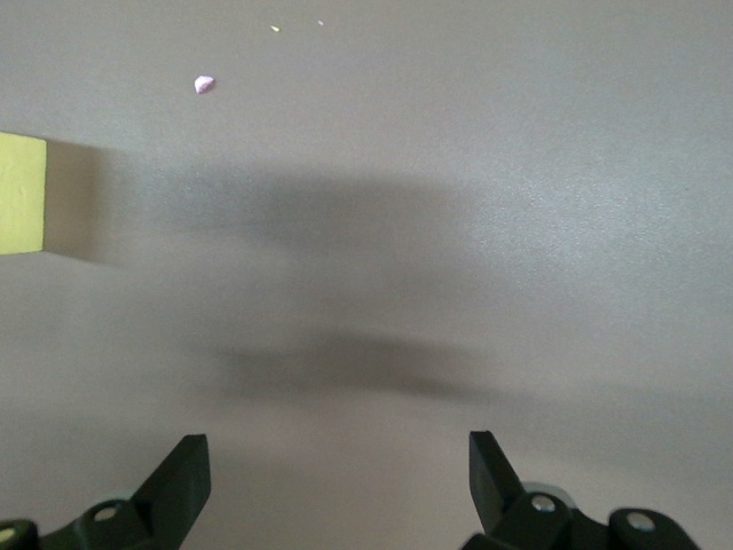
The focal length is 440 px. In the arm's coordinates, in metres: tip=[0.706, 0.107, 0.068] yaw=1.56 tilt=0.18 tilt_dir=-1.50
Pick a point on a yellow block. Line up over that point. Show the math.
Yellow block: at (21, 154)
Where the gripper would land: (371, 372)
Gap right in the picture ~ -0.185 m
Gap up in the picture ~ 0.116 m
Picture right, in the arm's axes = (cos(yaw), sin(yaw)) = (cos(1.56), sin(1.56)) = (0.011, 1.000)
Picture up, in the arm's axes = (-sin(yaw), cos(yaw)) = (-1.000, 0.011)
Move = gap right * picture right + gap up * picture up = -0.185 * (0.011, 1.000) + 0.116 * (-1.000, 0.011) = (-0.118, -0.184) m
New position = tip + move = (0.706, 0.107) + (-0.118, -0.184) = (0.588, -0.077) m
Length of the move = sqrt((-0.118)**2 + (-0.184)**2) = 0.219 m
Lined up before moving (within 0.02 m)? 0.219 >= 0.02, so no
